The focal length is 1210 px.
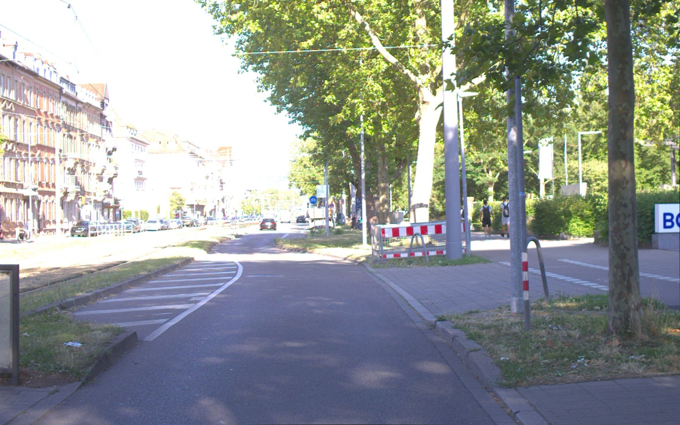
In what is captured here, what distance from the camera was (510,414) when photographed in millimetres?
8621

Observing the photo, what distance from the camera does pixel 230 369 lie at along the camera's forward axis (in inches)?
425

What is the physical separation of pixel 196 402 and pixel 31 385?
1.47 metres

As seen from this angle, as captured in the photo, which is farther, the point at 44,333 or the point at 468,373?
the point at 44,333

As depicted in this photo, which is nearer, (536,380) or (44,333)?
(536,380)

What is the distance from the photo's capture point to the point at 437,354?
1188 cm

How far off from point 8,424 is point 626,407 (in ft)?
14.0

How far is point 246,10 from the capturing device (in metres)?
37.9

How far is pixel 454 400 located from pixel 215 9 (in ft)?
98.0

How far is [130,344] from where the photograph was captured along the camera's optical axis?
467 inches

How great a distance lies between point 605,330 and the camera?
12014mm

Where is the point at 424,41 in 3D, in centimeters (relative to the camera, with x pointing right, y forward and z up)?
(316, 4403, 600)

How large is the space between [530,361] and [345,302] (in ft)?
28.6

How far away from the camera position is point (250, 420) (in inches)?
326

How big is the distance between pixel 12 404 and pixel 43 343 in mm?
2385

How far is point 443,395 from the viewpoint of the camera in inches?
370

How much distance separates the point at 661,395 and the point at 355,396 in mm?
2285

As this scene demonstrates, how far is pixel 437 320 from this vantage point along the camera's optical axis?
15.7m

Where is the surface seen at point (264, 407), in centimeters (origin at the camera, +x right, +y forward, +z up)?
(-54, 891, -145)

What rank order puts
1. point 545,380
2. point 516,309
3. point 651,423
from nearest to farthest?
1. point 651,423
2. point 545,380
3. point 516,309

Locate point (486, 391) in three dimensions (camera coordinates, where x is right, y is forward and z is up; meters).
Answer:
(1.18, 9.64, -1.45)

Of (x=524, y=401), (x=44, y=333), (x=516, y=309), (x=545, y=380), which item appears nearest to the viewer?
(x=524, y=401)
